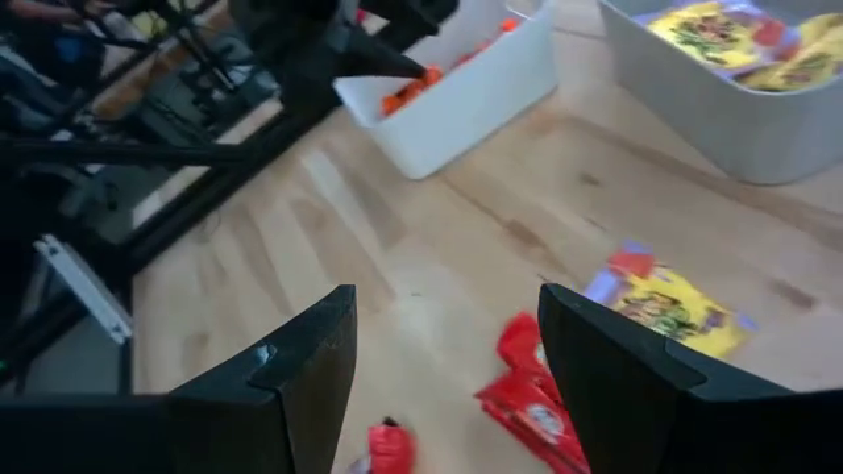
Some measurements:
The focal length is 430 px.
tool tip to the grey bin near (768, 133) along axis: 5.5 inches
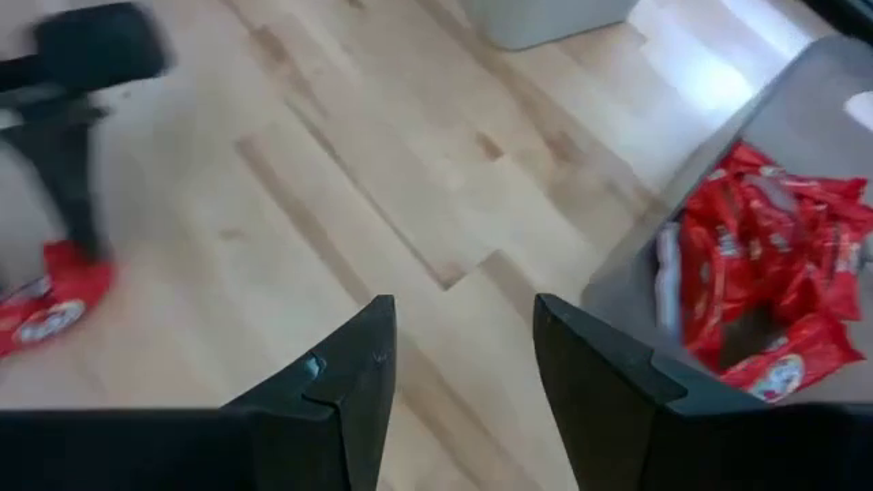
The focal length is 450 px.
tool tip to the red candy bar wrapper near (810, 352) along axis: 4.0 inches
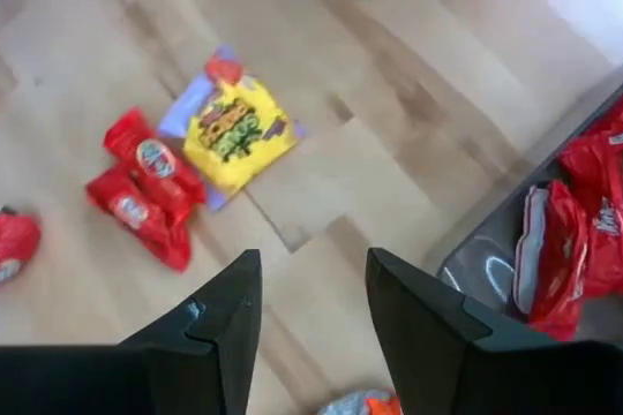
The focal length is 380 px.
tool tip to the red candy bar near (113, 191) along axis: 5.3 inches
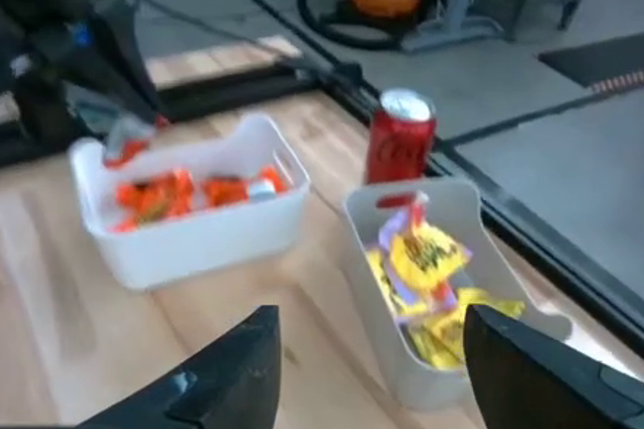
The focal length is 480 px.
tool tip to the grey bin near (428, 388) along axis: 7.5 inches
